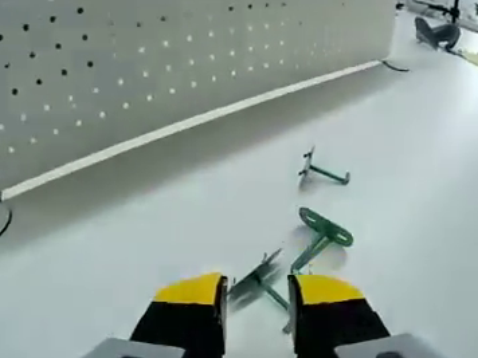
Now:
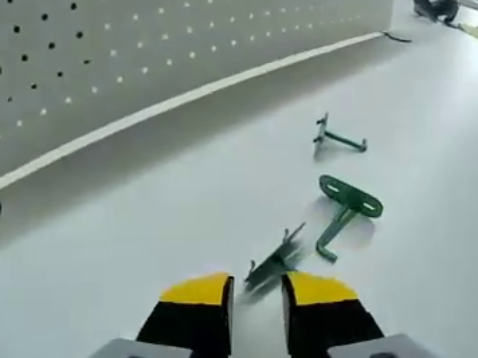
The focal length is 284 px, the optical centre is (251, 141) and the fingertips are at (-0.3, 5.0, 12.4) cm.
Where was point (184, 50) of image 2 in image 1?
[186, 80]
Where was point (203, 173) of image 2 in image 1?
[198, 198]
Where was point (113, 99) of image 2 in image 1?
[119, 123]
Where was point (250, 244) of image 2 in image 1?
[232, 261]
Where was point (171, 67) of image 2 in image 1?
[173, 95]
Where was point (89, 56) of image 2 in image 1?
[98, 84]
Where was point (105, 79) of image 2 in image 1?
[112, 105]
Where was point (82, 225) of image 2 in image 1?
[89, 237]
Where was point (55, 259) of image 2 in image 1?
[63, 265]
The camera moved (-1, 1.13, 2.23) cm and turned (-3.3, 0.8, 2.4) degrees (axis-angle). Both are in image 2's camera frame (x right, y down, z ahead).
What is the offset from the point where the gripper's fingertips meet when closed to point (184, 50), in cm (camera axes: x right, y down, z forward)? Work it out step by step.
Same point in image 1: (186, 80)
Lens distortion: too large to triangulate
Depth by eye ≈ 26.6 cm
Right of the camera ≈ -6.7 cm
Down from the camera ≈ -9.1 cm
Offset = (right, down, depth) − fingertips = (-6.7, -9.1, 26.6) − (-0.3, 5.0, 12.4) = (-6.4, -14.1, 14.2) cm
Would the fingertips close on that exact spot? no
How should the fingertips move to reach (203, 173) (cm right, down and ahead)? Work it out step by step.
Same point in image 1: (198, 198)
Lens distortion: too large to triangulate
Depth by eye ≈ 20.5 cm
Right of the camera = (x − centre x) × depth / focal length = (203 − 251) × 20.5 / 284 = -3.5 cm
Down from the camera = (y − centre y) × depth / focal length = (173 − 141) × 20.5 / 284 = 2.3 cm
Offset = (right, down, depth) − fingertips = (-3.5, 2.3, 20.5) − (-0.3, 5.0, 12.4) = (-3.2, -2.7, 8.1) cm
Would the fingertips close on that exact spot? no
